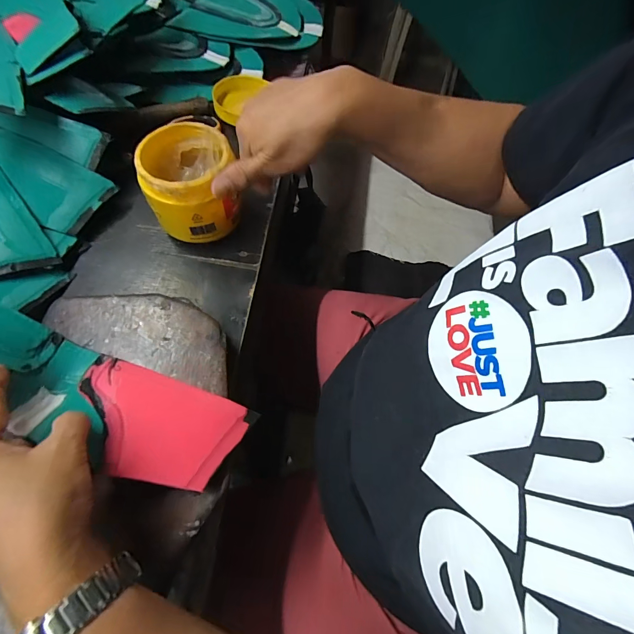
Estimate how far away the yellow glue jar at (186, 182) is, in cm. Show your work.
Endpoints: (189, 120), (189, 243)
True span ≈ 12.7 cm
Span in the image = 243 − 120 = 123 px
Focal length ≈ 360 px
Distance from the camera = focal length × true span ÷ span in the image = 360 × 12.7 ÷ 123 = 37.2 cm
